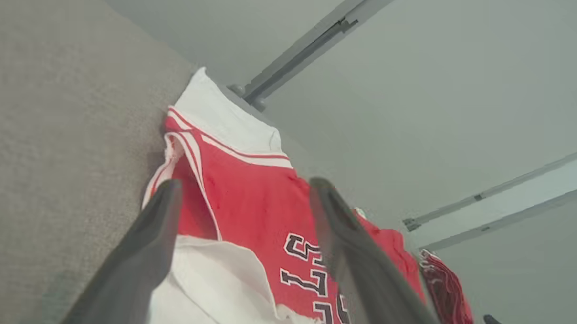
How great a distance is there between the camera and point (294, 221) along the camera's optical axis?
0.958ft

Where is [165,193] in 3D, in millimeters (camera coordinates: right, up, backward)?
(-37, -10, -94)

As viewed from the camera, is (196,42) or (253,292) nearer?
(253,292)

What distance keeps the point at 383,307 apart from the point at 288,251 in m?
0.203

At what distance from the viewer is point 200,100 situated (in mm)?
309

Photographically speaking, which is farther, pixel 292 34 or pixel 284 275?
pixel 292 34

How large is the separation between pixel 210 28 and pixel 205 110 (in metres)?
0.368

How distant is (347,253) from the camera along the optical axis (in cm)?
7.9

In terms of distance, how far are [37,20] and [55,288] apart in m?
0.189

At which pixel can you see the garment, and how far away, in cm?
(251, 224), 24.4 cm

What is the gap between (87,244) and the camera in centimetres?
15.6

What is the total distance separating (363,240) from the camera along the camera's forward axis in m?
0.081

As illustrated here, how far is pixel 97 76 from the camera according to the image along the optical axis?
223mm

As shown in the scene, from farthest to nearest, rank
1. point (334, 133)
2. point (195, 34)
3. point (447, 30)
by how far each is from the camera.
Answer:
1. point (334, 133)
2. point (447, 30)
3. point (195, 34)

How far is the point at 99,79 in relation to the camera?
22.3 cm

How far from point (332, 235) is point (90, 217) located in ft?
0.472

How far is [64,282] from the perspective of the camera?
13.8 centimetres

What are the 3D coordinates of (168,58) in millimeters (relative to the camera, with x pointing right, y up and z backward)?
(-126, 109, -325)
